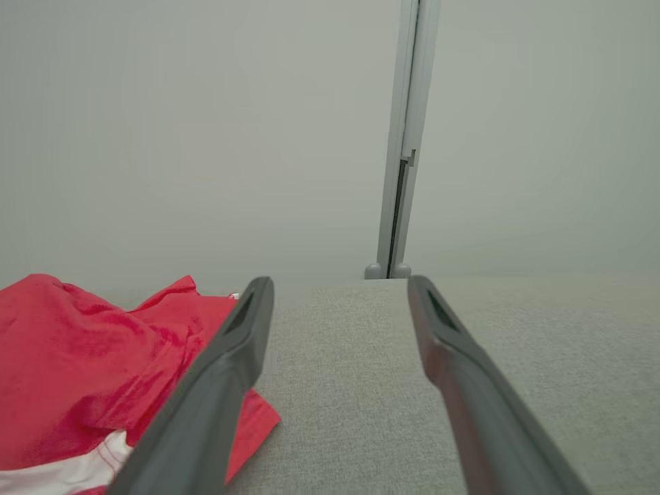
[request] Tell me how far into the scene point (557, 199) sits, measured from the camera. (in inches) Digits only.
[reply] 29.7
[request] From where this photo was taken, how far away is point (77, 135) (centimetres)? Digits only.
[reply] 62.1
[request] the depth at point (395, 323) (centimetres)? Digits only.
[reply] 34.8
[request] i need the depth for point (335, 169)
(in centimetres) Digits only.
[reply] 69.5
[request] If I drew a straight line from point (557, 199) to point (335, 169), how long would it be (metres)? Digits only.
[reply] 0.523
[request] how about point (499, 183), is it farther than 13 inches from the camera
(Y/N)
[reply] Y
